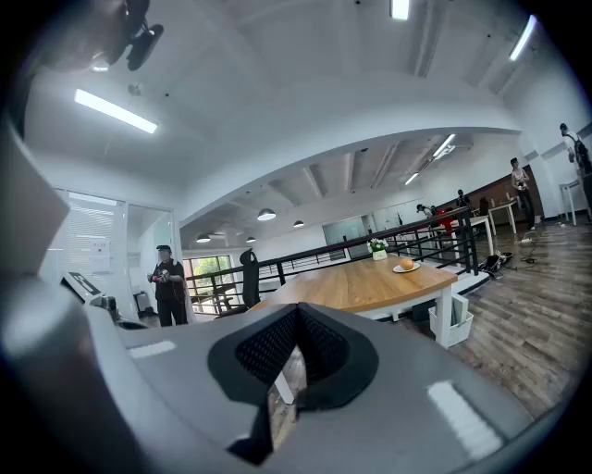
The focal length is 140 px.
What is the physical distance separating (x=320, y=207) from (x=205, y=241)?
572.0cm

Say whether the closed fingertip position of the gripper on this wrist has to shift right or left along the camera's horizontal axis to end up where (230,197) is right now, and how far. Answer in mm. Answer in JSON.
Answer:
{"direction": "left", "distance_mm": 1139}

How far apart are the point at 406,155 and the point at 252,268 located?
19.524ft

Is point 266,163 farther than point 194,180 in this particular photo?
No

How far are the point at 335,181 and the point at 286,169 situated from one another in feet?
15.511

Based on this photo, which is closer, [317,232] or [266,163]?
[266,163]

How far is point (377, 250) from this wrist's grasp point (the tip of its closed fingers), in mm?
1267

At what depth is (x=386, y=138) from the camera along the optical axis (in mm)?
1450

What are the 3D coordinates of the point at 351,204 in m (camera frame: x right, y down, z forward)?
(2.862, -1.584, 6.877)

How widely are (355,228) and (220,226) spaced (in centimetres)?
694.2

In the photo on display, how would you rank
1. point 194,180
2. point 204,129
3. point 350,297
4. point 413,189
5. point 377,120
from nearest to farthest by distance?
point 350,297, point 377,120, point 204,129, point 194,180, point 413,189

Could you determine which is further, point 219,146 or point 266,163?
point 219,146

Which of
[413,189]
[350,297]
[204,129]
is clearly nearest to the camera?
[350,297]

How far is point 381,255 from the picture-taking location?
1132 mm

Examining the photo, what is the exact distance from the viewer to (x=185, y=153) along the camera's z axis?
7.528 feet

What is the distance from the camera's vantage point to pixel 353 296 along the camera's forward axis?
0.581m

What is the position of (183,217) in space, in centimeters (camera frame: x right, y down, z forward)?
(-243.6, -37.4, 248.9)

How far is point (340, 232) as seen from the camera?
7253 mm

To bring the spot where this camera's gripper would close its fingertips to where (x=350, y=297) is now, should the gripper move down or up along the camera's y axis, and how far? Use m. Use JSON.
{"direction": "down", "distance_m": 0.237}

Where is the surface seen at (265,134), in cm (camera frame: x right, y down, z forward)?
(-51.0, -159.0, 190.7)

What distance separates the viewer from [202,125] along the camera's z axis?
1.866 meters

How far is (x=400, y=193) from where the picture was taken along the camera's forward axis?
569.1 cm

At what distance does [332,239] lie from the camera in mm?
7368

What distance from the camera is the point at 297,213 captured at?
7.701 m

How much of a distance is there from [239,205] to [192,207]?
3.389 meters

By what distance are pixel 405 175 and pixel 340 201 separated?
11.250 ft

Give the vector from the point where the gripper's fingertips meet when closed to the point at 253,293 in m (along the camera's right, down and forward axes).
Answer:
(-0.451, 0.569, 1.270)
